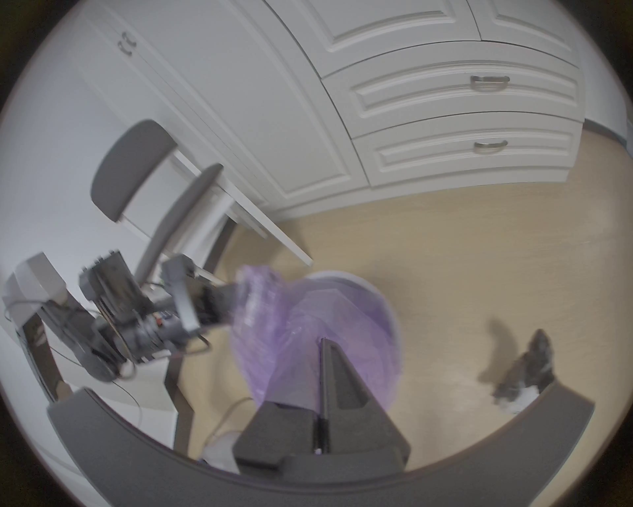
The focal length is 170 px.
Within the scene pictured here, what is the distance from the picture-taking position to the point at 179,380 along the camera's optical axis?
68.8 cm

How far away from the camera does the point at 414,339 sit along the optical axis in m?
0.342

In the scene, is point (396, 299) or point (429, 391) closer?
point (429, 391)

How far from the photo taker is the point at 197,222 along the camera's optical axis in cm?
33.9

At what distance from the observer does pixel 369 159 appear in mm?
475

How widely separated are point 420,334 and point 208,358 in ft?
2.917

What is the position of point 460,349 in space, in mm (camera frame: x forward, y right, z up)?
(274, 317, -209)

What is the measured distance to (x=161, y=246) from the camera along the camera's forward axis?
0.932ft

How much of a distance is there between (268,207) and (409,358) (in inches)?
31.45

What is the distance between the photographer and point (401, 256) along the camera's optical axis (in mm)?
468

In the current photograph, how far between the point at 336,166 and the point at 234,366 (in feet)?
2.755

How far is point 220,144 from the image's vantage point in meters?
0.510

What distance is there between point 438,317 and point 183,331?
474mm

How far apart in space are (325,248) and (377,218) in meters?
0.216

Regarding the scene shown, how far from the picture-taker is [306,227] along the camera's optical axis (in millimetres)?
762

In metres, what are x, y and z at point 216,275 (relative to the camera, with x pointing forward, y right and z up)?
(0.989, -0.635, -0.138)

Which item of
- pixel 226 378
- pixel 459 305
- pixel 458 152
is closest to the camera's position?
pixel 459 305

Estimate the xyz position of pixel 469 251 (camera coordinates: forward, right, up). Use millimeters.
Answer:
(364, 414, 8)

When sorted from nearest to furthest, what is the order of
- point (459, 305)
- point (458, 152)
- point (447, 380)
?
1. point (447, 380)
2. point (459, 305)
3. point (458, 152)

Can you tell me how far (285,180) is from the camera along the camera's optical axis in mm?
625

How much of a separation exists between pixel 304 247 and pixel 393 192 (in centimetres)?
40.5

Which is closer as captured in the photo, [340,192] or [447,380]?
[447,380]

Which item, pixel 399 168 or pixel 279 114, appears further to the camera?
pixel 399 168
